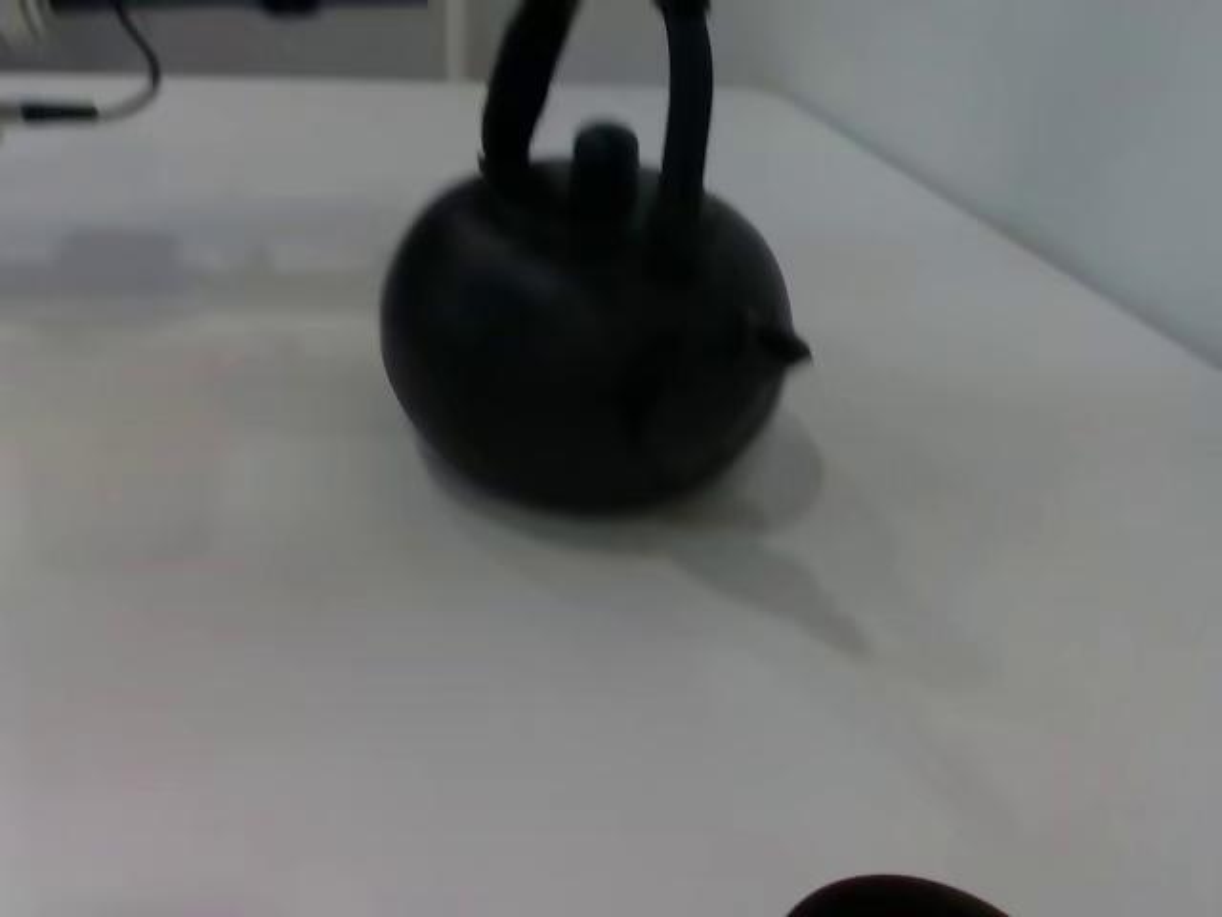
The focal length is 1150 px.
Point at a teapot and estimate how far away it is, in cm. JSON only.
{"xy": [581, 346], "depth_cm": 31.8}
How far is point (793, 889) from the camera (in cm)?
25.2
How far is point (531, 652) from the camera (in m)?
0.31
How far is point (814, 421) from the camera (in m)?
0.43
